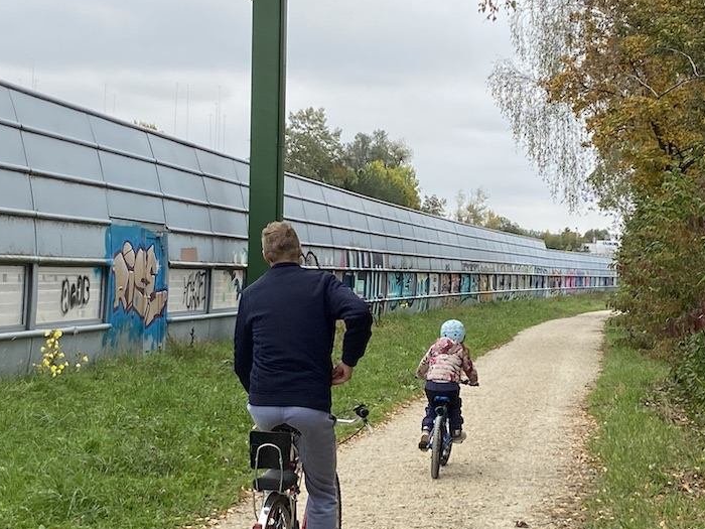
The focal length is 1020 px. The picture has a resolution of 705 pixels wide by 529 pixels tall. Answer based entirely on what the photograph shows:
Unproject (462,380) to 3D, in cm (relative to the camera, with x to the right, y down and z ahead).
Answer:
(104, 110, 956)

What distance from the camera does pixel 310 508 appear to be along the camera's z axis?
5100mm

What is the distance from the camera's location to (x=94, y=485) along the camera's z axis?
25.4 ft

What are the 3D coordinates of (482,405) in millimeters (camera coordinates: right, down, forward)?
(1815, 1962, 14041)

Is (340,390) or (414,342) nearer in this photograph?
(340,390)

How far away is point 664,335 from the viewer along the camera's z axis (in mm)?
13407

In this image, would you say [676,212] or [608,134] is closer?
[676,212]

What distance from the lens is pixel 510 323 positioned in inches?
1336

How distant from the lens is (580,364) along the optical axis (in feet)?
67.2

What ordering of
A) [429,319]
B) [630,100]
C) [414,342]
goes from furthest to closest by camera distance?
1. [429,319]
2. [414,342]
3. [630,100]

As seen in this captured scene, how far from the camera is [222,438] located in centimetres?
1020

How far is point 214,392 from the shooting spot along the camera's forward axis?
12871mm

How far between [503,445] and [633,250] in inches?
343

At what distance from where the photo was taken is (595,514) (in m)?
7.49

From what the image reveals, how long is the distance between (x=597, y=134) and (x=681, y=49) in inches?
91.9

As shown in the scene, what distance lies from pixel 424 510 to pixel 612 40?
15.5 m

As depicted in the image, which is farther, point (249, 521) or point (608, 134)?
point (608, 134)

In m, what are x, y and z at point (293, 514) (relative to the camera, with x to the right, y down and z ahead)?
(-0.29, 1.24, 5.02)

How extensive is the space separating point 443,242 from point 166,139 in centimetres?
2267

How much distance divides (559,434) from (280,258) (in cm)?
733

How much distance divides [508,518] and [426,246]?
30873mm

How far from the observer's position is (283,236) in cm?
505

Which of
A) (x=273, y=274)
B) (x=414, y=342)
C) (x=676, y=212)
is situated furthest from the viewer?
(x=414, y=342)
